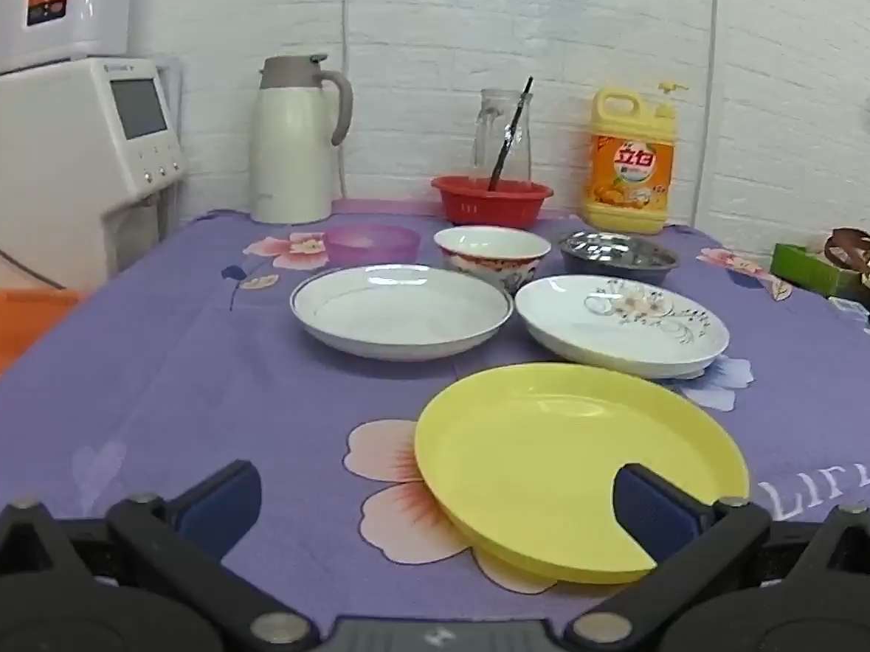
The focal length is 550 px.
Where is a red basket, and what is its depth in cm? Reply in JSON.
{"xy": [515, 204], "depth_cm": 75.3}
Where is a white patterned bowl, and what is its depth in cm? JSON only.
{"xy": [634, 327], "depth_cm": 46.8}
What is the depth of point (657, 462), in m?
0.297
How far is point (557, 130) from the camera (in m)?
0.895
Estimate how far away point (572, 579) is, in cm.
21.2
